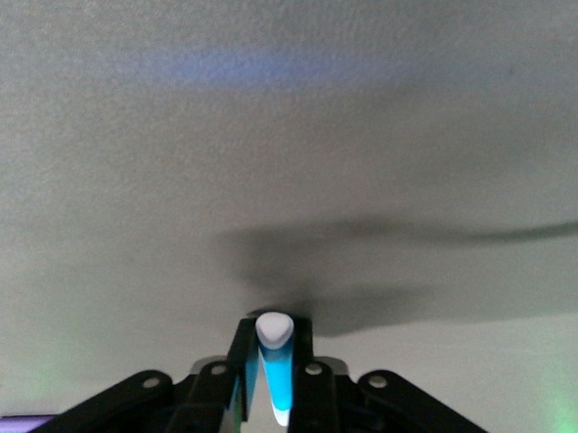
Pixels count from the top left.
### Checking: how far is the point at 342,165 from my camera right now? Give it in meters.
0.088

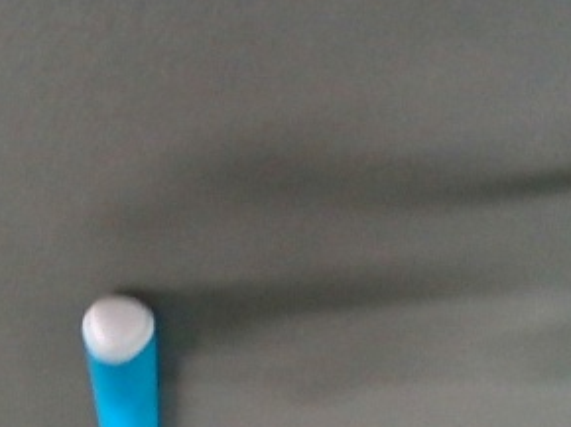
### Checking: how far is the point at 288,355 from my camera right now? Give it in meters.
0.174

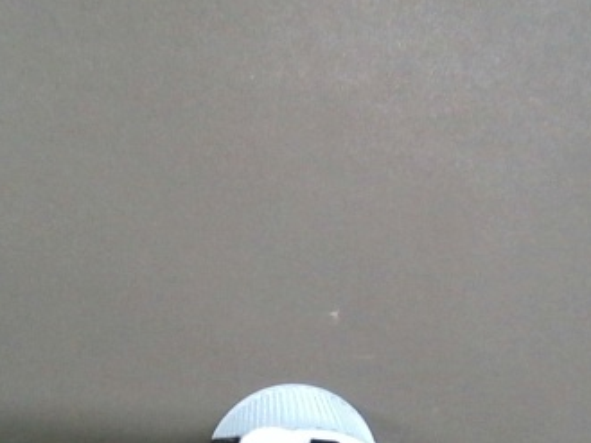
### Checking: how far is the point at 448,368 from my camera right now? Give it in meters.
0.327

